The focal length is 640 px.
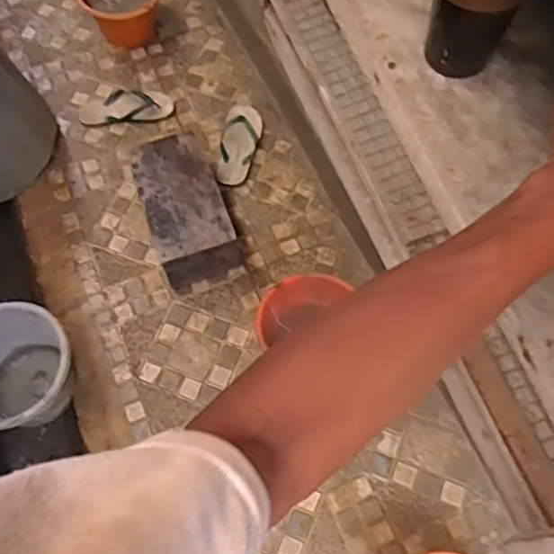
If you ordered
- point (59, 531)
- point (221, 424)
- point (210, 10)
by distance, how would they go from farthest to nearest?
point (210, 10) → point (221, 424) → point (59, 531)

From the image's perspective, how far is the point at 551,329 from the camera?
43.5cm

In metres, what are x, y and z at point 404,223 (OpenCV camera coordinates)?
(0.100, -0.042, 0.504)

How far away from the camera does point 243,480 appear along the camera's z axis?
0.892ft

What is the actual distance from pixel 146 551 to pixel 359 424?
15.1cm

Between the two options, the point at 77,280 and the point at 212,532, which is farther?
the point at 77,280

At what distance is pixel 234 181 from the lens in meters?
1.65

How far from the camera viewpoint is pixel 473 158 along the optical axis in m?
0.48

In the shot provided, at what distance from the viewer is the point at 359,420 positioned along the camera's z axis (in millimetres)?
336

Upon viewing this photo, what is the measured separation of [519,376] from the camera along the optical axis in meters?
0.46

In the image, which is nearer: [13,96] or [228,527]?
[228,527]

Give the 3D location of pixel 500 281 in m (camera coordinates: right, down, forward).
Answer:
(0.120, 0.003, 0.346)

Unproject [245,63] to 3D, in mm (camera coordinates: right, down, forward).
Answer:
(-90, -602, 1812)

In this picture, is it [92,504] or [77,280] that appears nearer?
[92,504]

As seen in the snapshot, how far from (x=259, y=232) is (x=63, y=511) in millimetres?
1395

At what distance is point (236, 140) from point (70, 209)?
460 millimetres

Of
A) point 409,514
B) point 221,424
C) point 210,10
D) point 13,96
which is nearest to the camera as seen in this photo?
point 221,424

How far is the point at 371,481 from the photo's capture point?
4.480 ft

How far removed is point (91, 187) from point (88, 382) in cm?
51.2

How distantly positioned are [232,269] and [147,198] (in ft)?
0.86

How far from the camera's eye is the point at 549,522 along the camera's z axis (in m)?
0.42

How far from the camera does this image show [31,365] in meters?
1.48

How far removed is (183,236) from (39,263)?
1.320 ft
